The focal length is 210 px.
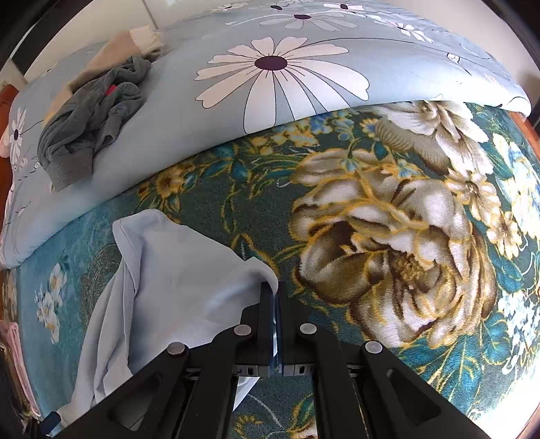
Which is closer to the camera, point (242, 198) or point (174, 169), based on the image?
point (242, 198)

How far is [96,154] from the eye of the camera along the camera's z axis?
214 mm

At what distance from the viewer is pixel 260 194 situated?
0.627ft

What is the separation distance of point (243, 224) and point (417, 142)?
21.5 centimetres

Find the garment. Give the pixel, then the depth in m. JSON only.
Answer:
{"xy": [174, 265], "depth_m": 0.163}

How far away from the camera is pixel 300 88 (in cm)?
18.5

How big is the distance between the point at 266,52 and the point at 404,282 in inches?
11.78

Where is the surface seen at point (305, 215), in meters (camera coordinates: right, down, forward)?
(0.030, -0.004, 0.176)

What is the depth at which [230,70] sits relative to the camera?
0.687ft

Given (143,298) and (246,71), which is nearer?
(143,298)

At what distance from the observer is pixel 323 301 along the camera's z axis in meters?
0.146

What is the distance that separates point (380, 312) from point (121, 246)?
0.233 m

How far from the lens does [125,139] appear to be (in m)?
0.211

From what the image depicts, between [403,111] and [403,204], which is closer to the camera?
[403,204]

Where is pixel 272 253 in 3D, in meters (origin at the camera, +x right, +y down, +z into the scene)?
(0.002, 0.027, 0.168)

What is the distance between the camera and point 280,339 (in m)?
0.074

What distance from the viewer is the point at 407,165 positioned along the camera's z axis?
179 millimetres

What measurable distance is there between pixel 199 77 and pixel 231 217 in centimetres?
20.5
